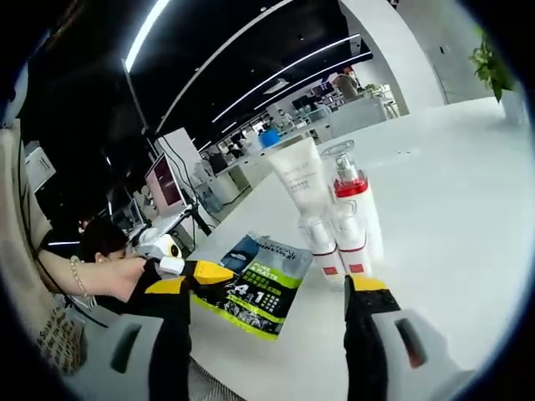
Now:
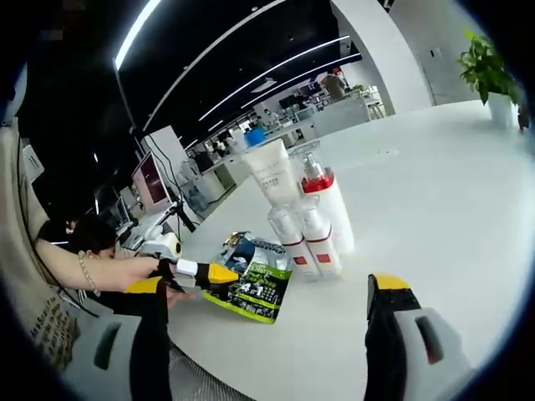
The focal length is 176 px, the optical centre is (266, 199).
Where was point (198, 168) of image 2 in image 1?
[212, 169]
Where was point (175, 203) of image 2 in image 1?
[189, 205]
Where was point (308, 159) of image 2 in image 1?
[342, 161]
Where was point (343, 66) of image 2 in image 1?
[355, 65]
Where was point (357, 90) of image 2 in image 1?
[369, 90]
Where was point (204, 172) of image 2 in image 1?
[218, 174]
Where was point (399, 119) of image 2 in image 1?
[416, 118]
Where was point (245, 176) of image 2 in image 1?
[260, 178]
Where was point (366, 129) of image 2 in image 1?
[384, 128]
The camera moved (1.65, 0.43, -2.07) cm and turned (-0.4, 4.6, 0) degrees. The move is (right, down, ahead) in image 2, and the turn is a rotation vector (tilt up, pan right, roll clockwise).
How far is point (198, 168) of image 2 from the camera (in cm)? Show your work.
Same point in image 1: (212, 169)
Lens distortion: small
Corrected for the turn = (212, 169) rotated by (0.4, -4.6, 0) degrees = (196, 167)
Shift in x = 196 − 198 = -2 px, too small to triangulate
Depth by eye ≈ 355.5 cm
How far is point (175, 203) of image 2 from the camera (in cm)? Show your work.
Same point in image 1: (189, 205)
Lens distortion: too large to triangulate
Depth by eye ≈ 63.1 cm
